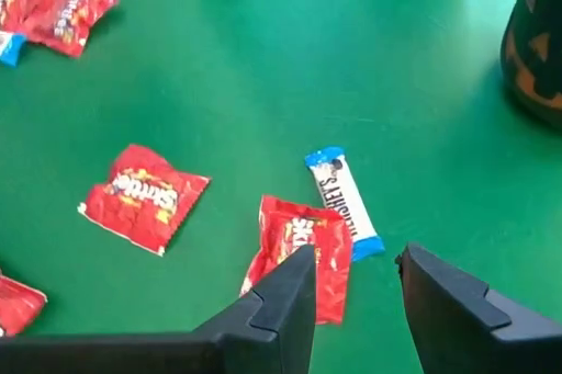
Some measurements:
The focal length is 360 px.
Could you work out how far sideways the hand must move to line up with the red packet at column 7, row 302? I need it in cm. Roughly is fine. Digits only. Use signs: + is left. +23
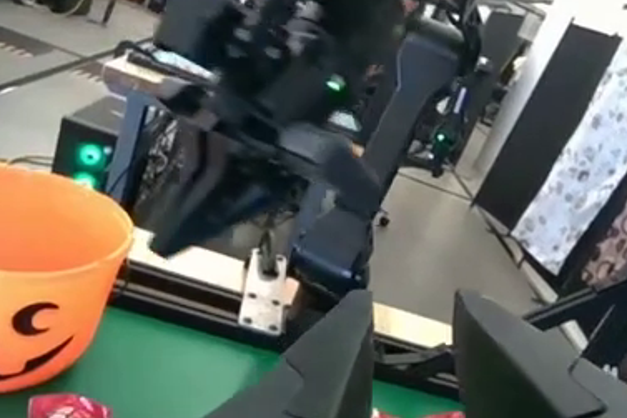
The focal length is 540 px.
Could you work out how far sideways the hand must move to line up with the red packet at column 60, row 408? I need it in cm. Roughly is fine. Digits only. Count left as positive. +25
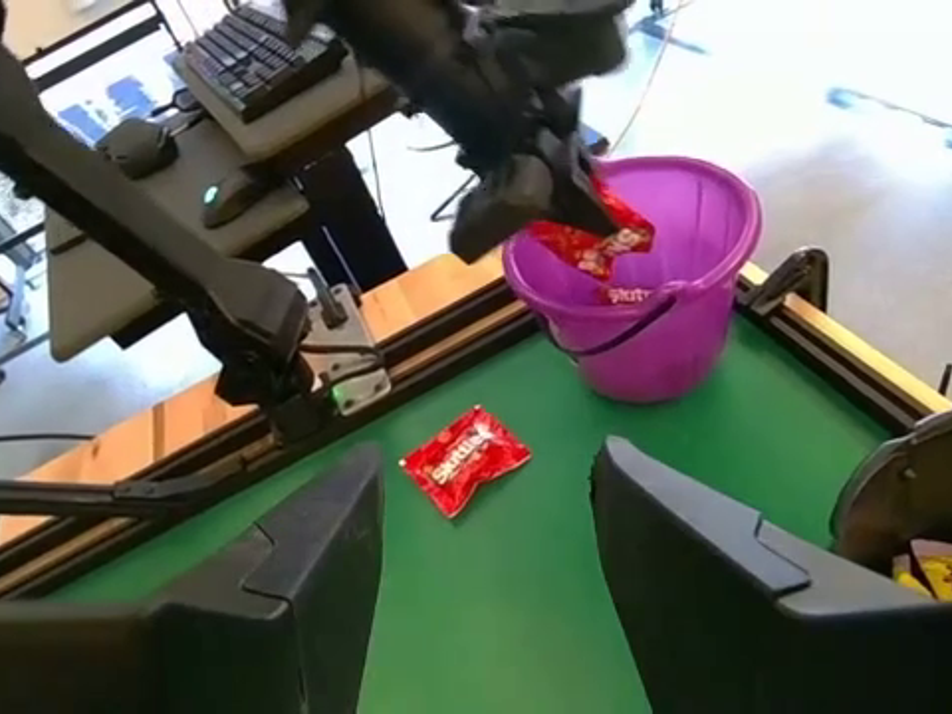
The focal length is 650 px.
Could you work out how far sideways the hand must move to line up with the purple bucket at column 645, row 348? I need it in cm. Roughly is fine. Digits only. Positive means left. -12
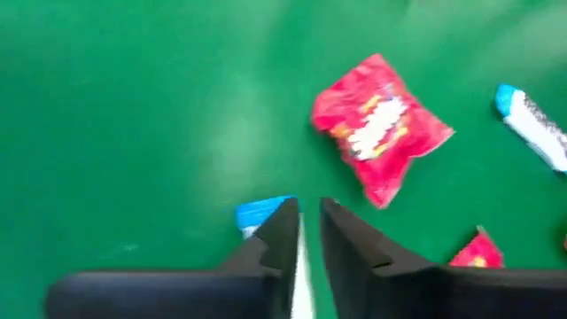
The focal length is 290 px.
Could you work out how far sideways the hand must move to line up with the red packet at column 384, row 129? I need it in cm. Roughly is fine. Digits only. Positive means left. -5
